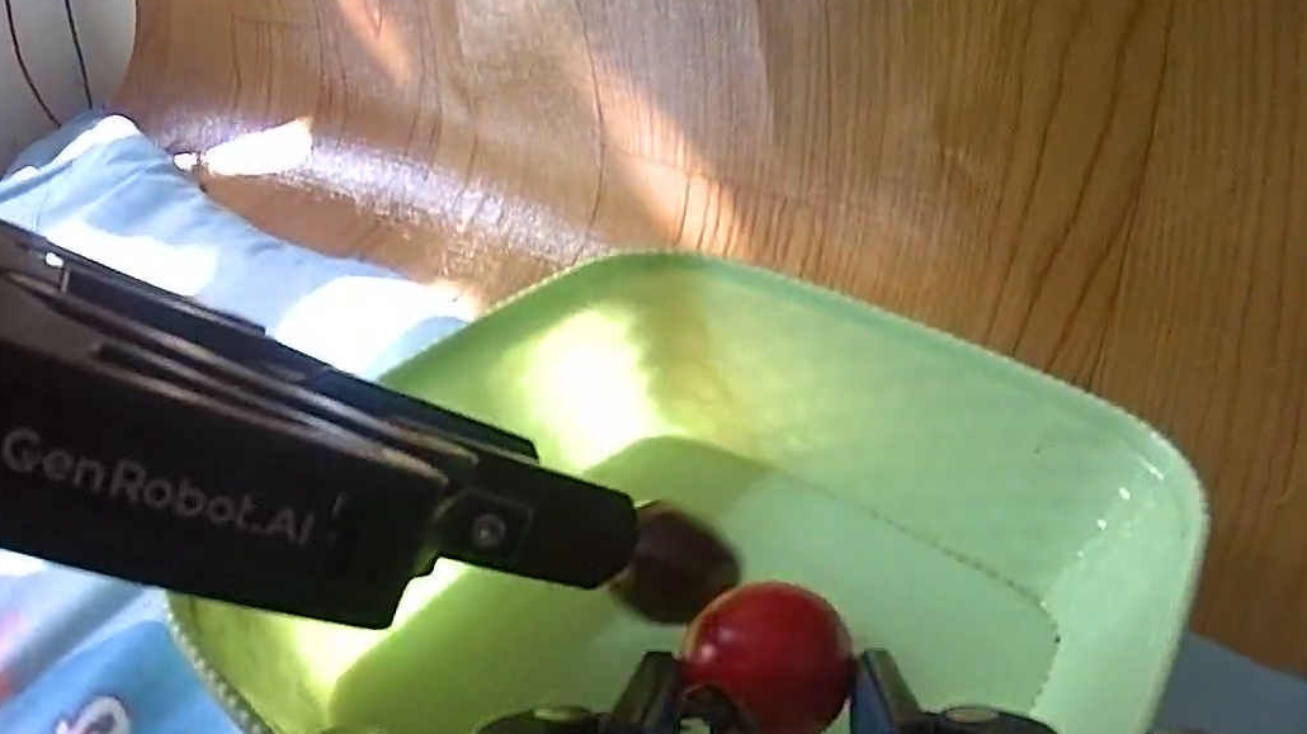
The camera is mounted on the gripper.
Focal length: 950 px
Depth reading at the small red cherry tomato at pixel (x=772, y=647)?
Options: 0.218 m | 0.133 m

0.133 m

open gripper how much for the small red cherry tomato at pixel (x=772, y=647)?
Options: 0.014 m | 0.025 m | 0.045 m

0.025 m

